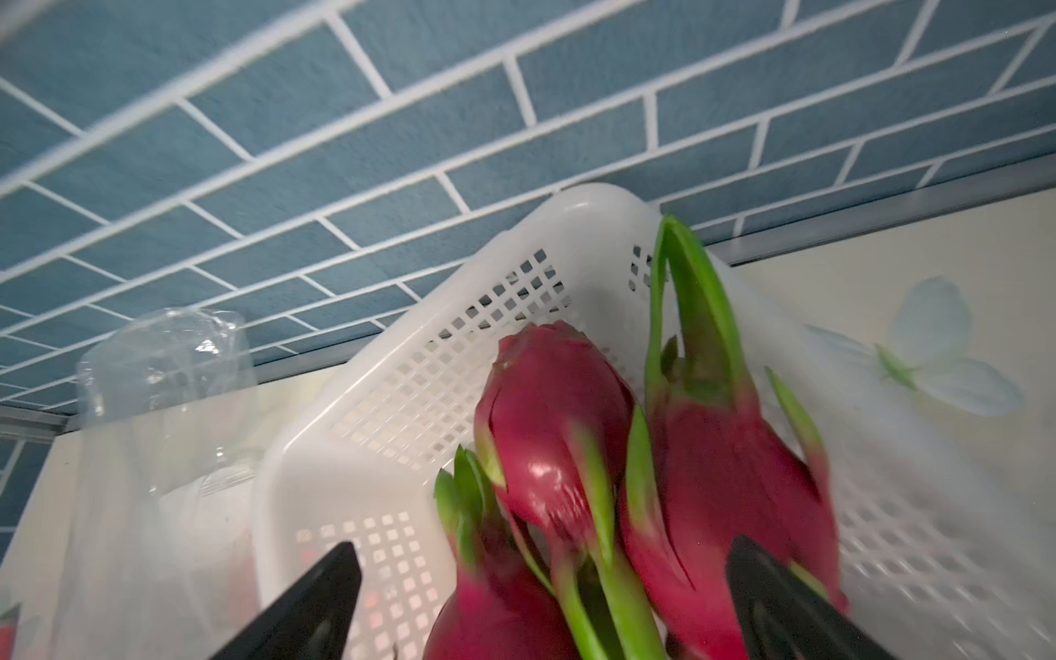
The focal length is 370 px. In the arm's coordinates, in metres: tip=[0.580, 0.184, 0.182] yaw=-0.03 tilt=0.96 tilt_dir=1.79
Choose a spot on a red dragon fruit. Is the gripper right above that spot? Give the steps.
Red dragon fruit: at (716, 482)
Going straight down, the gripper lands at: (592, 547)
Error right in the image ≈ 0.051 m
Error up in the image ≈ 0.021 m
Image right, in the arm's axes = (cos(yaw), sin(yaw)) = (cos(-0.03), sin(-0.03)) = (1.000, -0.030)
Image up, in the arm's axes = (-sin(yaw), cos(yaw)) = (0.030, 1.000)
Move = error right · image right + error up · image up = 0.051 · (1.000, -0.030) + 0.021 · (0.030, 1.000) = (0.052, 0.019) m
New position = tip + move = (0.580, 0.184) + (0.052, 0.019) = (0.632, 0.203) m
Distance to move = √(0.052² + 0.019²) = 0.055 m
Lined up (within 0.02 m)? 0.055 ≥ 0.02, so no
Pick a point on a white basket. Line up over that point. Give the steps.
White basket: at (944, 546)
Going straight down, the gripper lands at: (592, 547)
Error right in the image ≈ 0.125 m
Error up in the image ≈ 0.002 m
Image right, in the arm's axes = (cos(yaw), sin(yaw)) = (cos(-0.03), sin(-0.03)) = (1.000, -0.030)
Image up, in the arm's axes = (-sin(yaw), cos(yaw)) = (0.030, 1.000)
Move = error right · image right + error up · image up = 0.125 · (1.000, -0.030) + 0.002 · (0.030, 1.000) = (0.125, -0.002) m
New position = tip + move = (0.580, 0.184) + (0.125, -0.002) = (0.705, 0.182) m
Distance to move = √(0.125² + (-0.002)²) = 0.125 m
Lined up already (within 0.02 m)? 0.125 ≥ 0.02, so no
